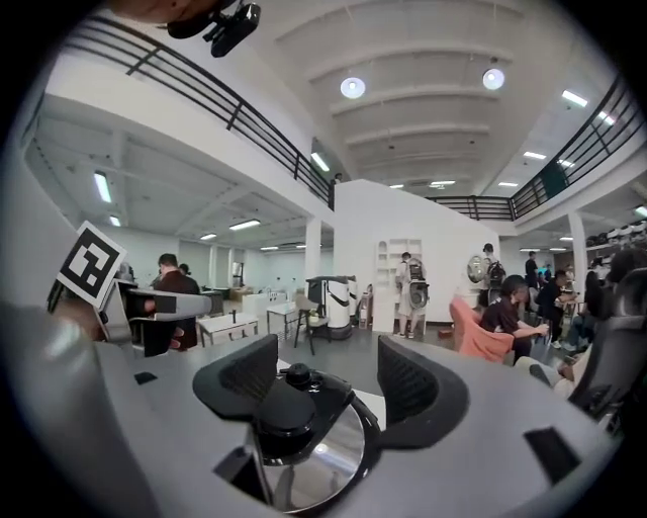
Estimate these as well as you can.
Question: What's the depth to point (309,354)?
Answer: approximately 196 cm

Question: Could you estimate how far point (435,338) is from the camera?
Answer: approximately 222 cm

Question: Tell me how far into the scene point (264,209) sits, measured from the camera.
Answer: approximately 353 cm

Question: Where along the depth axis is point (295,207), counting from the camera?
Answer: approximately 287 cm

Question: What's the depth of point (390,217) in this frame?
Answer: approximately 346 cm

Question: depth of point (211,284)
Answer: approximately 551 cm

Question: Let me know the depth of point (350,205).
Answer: approximately 398 cm

